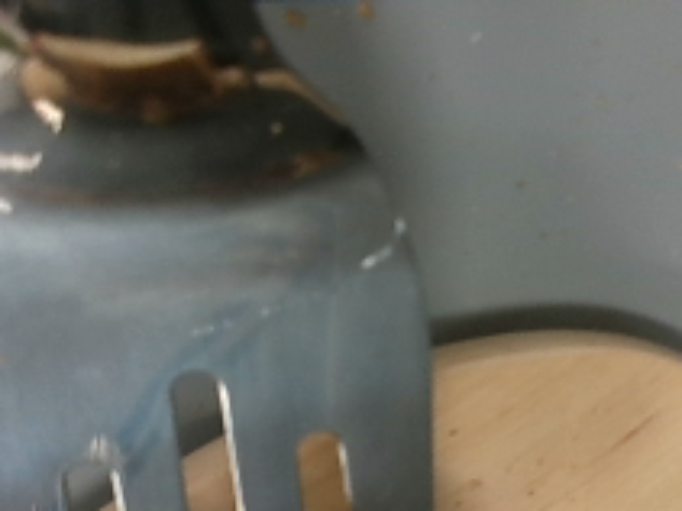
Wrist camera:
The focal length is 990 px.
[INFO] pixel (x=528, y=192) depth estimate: 15.5 cm
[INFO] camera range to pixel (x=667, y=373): 15.2 cm
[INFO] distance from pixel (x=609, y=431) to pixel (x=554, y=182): 4.0 cm
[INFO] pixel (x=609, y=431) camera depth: 15.2 cm
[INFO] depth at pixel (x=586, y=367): 14.8 cm
